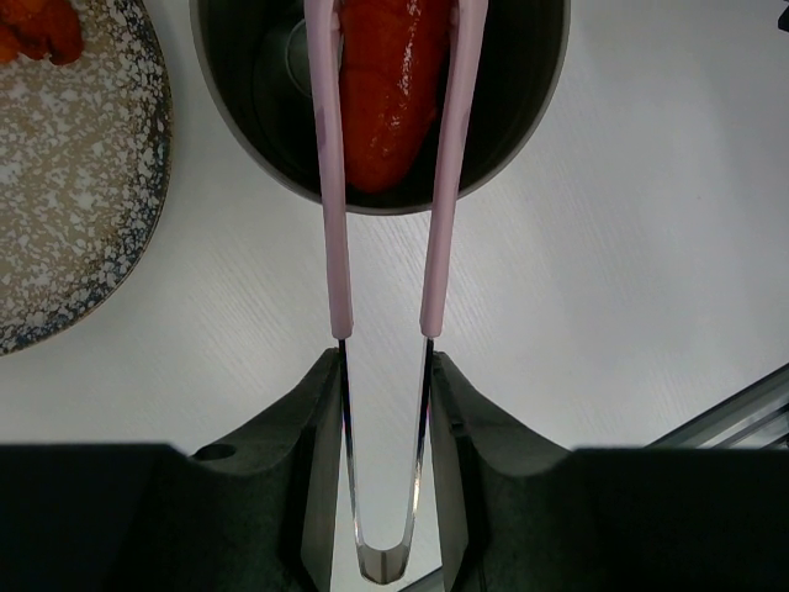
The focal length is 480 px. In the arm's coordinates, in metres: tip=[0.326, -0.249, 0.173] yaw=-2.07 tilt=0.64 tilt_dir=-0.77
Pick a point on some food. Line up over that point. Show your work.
Food: pixel (396, 48)
Going straight down, the gripper lands at: (342, 269)
Error right in the image ≈ -0.002 m
Error up in the image ≈ 0.085 m
Image right, in the arm's axes = (cos(yaw), sin(yaw)) = (cos(-2.07), sin(-2.07)) = (-0.479, -0.878)
Image up, in the arm's axes = (-sin(yaw), cos(yaw)) = (0.878, -0.479)
Move = error right × image right + error up × image up = -0.002 × (-0.479, -0.878) + 0.085 × (0.878, -0.479) = (0.076, -0.039) m
New position = tip + move = (0.326, -0.249) + (0.076, -0.039) = (0.402, -0.288) m
Distance to move = √(0.076² + (-0.039)²) = 0.085 m
Lined up already (within 0.02 m)? 0.085 ≥ 0.02, so no
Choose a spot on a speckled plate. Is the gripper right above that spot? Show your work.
Speckled plate: pixel (86, 123)
Going straight down, the gripper lands at: (342, 269)
Error right in the image ≈ -0.132 m
Error up in the image ≈ 0.082 m
Image right, in the arm's axes = (cos(yaw), sin(yaw)) = (cos(-2.07), sin(-2.07)) = (-0.479, -0.878)
Image up, in the arm's axes = (-sin(yaw), cos(yaw)) = (0.878, -0.479)
Move = error right × image right + error up × image up = -0.132 × (-0.479, -0.878) + 0.082 × (0.878, -0.479) = (0.135, 0.077) m
New position = tip + move = (0.326, -0.249) + (0.135, 0.077) = (0.461, -0.172) m
Distance to move = √(0.135² + 0.077²) = 0.155 m
Lined up (within 0.02 m)? 0.155 ≥ 0.02, so no
